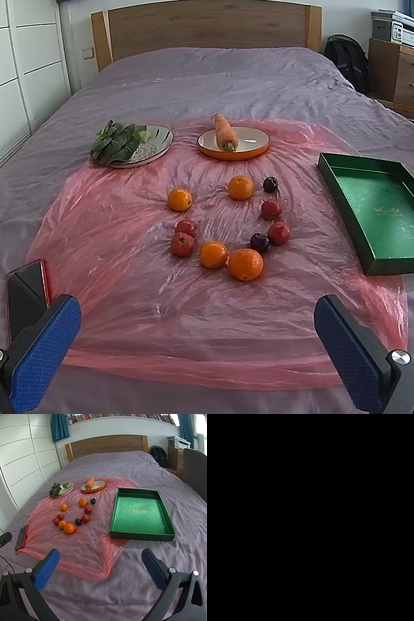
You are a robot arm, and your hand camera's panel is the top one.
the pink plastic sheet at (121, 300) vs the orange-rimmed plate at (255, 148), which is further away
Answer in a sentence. Measured from the camera, the farther of the pink plastic sheet at (121, 300) and the orange-rimmed plate at (255, 148) is the orange-rimmed plate.
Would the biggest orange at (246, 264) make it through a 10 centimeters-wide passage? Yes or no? yes
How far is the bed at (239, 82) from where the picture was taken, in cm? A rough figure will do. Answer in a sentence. From the viewpoint of this photo, the bed at (239, 82) is 111 centimeters away.
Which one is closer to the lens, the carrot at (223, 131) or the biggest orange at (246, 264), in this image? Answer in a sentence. The carrot at (223, 131) and the biggest orange at (246, 264) differ in depth, and the closer of them is the biggest orange.
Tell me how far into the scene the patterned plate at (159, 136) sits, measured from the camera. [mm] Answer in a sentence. From the lens, the patterned plate at (159, 136) is about 704 millimeters away.
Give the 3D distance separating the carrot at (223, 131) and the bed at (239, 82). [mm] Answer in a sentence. The distance from the carrot at (223, 131) to the bed at (239, 82) is 646 millimeters.
